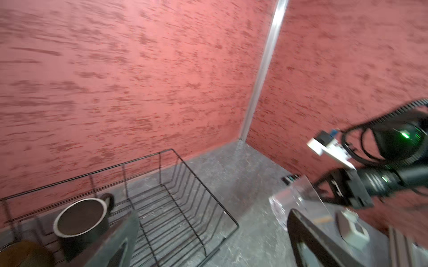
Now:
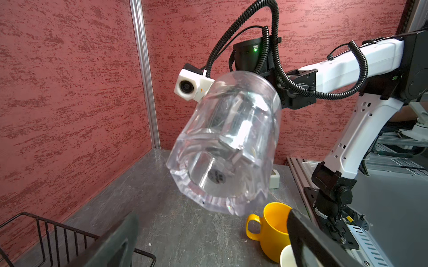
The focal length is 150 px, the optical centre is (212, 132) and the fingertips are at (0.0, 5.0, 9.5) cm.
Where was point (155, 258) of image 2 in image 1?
[238, 226]
